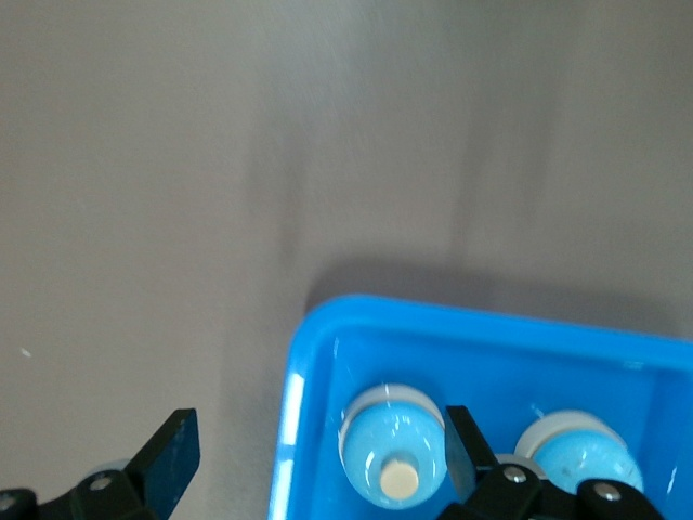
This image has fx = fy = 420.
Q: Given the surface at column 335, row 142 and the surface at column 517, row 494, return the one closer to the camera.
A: The surface at column 517, row 494
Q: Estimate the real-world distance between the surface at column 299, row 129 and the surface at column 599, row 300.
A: Approx. 7.8 inches
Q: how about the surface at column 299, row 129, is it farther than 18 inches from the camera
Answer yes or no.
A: No
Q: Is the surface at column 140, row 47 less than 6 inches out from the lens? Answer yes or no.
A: No
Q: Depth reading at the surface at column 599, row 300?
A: Approx. 9.5 inches
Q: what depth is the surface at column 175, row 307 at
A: Approx. 9.6 inches
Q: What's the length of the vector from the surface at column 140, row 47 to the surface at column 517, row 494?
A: Approx. 10.3 inches
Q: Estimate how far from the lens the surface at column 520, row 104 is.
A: Approx. 8.9 inches
